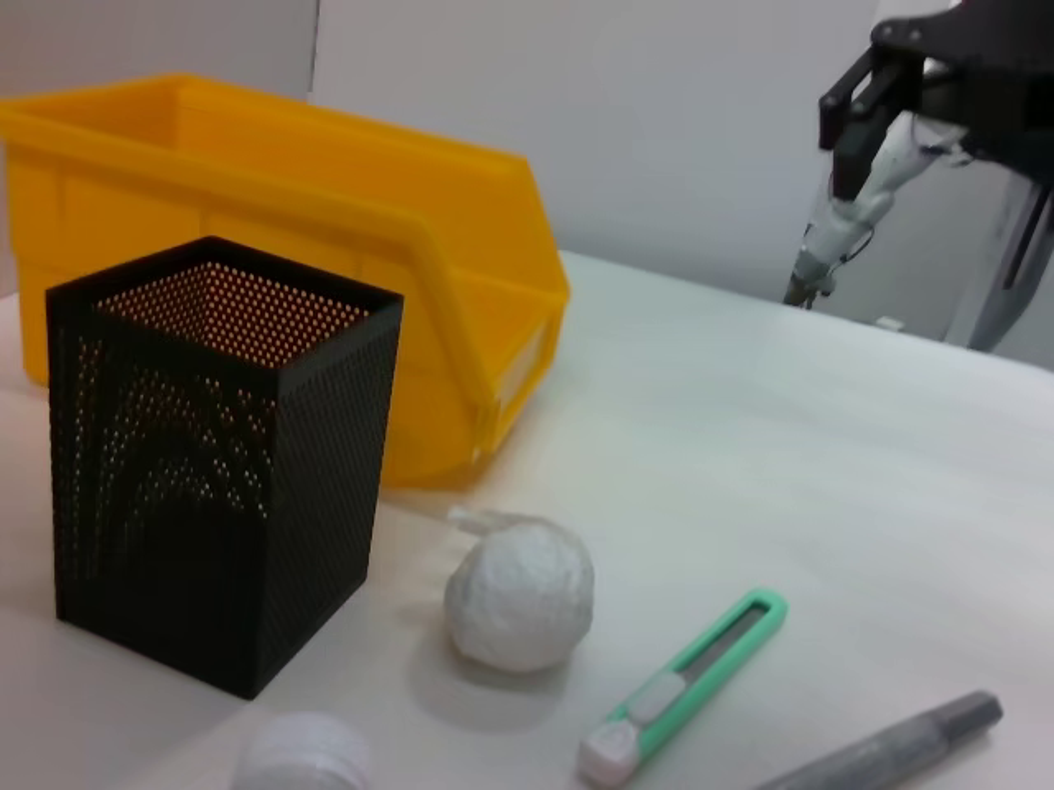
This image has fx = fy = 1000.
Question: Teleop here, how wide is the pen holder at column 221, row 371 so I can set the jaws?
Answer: 0.098 meters

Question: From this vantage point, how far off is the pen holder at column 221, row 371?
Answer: 0.252 meters

